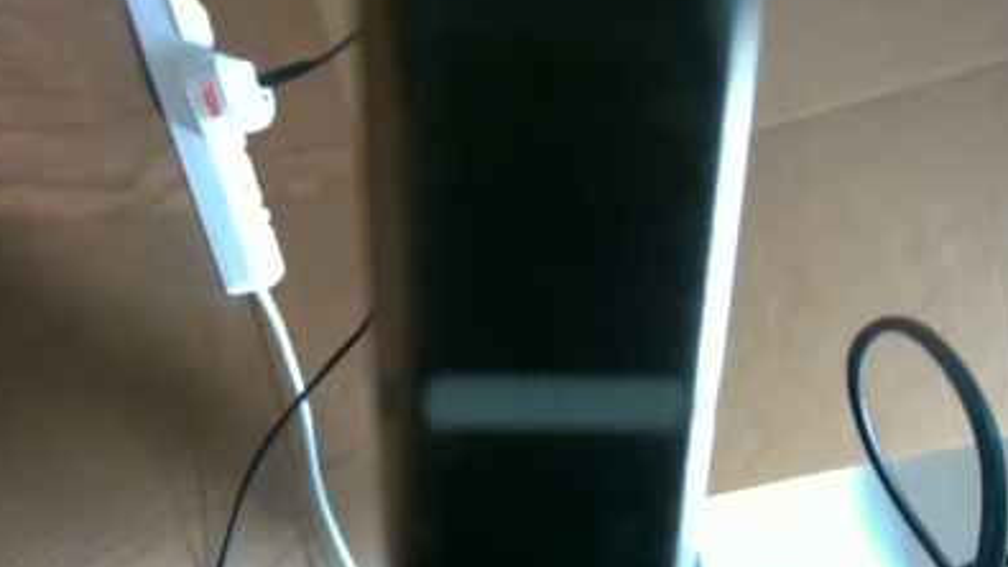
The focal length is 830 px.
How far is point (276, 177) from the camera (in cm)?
70.6
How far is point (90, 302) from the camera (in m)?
0.422
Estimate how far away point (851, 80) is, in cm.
88.2
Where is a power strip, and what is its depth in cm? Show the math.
Position in the image: (215, 98)
Endpoints: (177, 146), (273, 112)
Span in pixels = √((273 - 177)² + (146 - 112)²) = 102 px
True span ≈ 6.7 cm
Depth = focal length × true span / span in pixels = 830 × 6.7 / 102 = 54.5 cm
